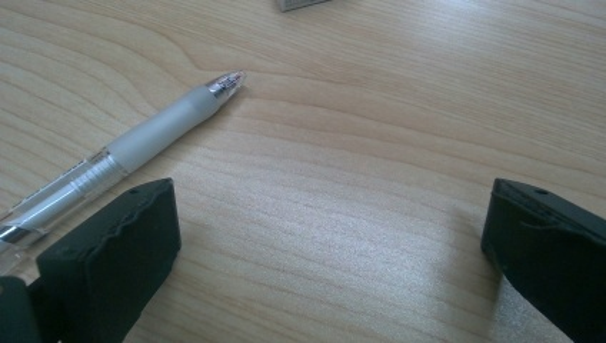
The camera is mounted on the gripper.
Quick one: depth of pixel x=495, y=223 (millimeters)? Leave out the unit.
79

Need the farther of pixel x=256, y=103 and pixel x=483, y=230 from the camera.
pixel x=256, y=103

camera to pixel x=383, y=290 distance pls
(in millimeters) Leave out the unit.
91

